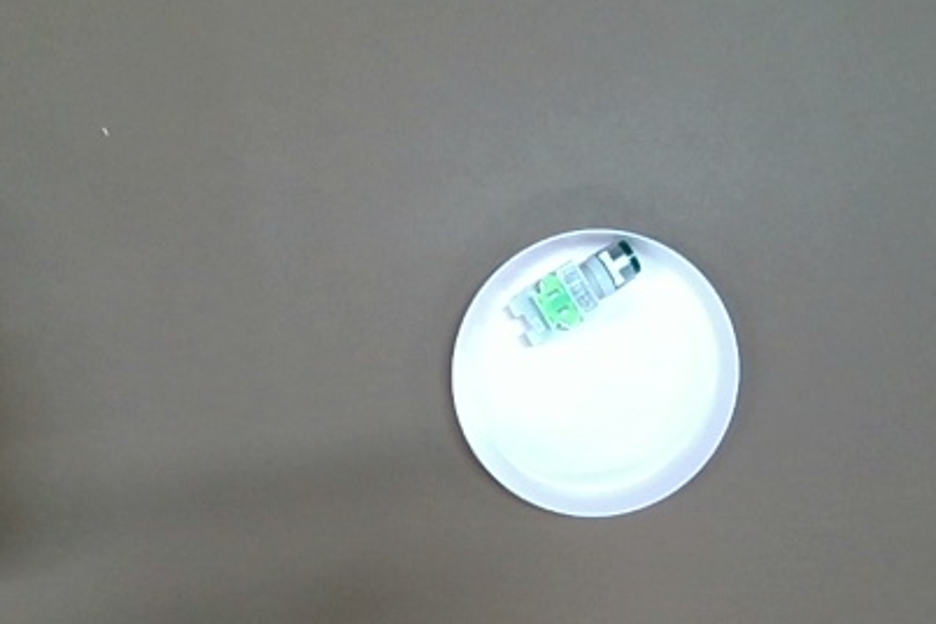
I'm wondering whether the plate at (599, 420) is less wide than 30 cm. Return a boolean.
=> True
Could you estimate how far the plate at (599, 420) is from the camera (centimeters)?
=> Roughly 60.2 cm from the viewpoint.
